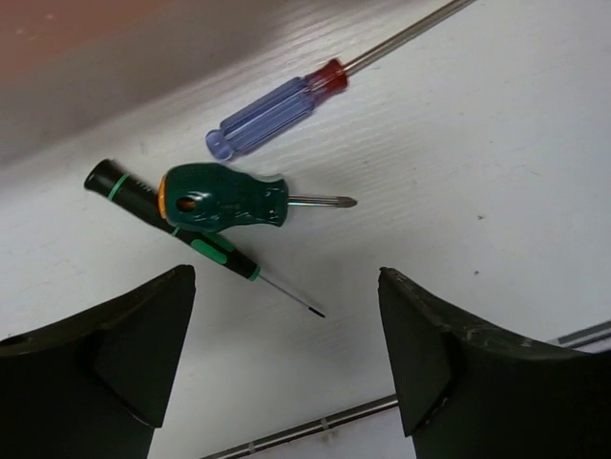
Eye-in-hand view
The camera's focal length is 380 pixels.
How far is the blue-and-red screwdriver located at [278, 106] in front of your fingers, counting only the direction they point?
~3.0 in
Report the depth value at the stubby green screwdriver located at [224, 198].
~6.8 in
If the hand keeps moving straight where it points, how far until the fingertips are level with the thin green-and-black screwdriver located at [212, 250]?
~1.4 in
Estimate the camera's range to the thin metal strip located at [315, 425].
~10.0 in
hmm, the thin metal strip located at [315, 425]... left of my hand or right?
Right
